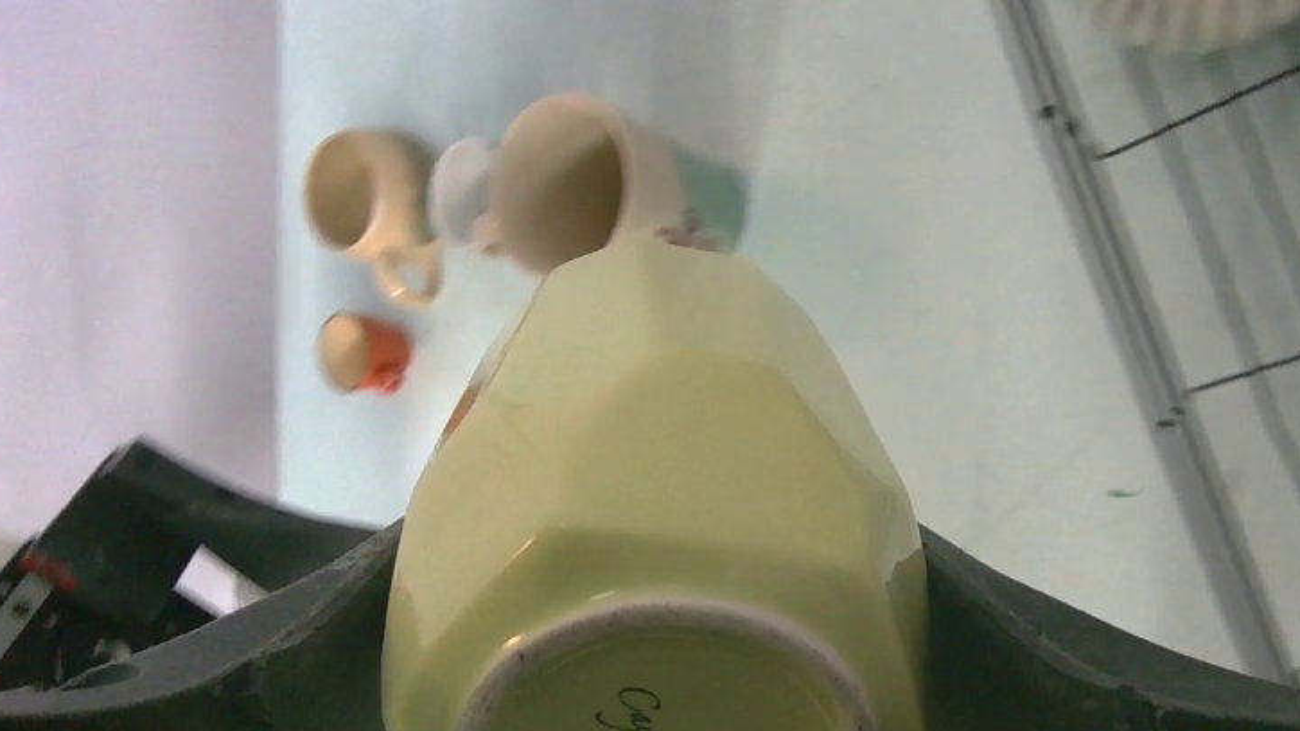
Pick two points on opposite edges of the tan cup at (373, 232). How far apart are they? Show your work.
Physical span ≈ 11.2 cm
Edge pixels: (357, 130), (383, 291)
Apparent span = √((383 - 357)² + (291 - 130)²) = 163 px
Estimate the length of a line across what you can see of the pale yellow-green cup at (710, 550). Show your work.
Physical span ≈ 6.8 cm
Edge pixels: (401, 550), (918, 550)
Apparent span = 918 - 401 = 517 px
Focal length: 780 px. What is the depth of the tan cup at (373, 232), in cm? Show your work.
Depth = focal length × physical span / apparent span = 780 × 11.2 / 163 = 53.6 cm
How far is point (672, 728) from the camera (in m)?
0.086
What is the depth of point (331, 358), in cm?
64.0
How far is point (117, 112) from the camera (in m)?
0.685
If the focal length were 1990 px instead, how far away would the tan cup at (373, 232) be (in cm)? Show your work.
Depth = focal length × physical span / apparent span = 1990 × 11.2 / 163 = 136.7 cm
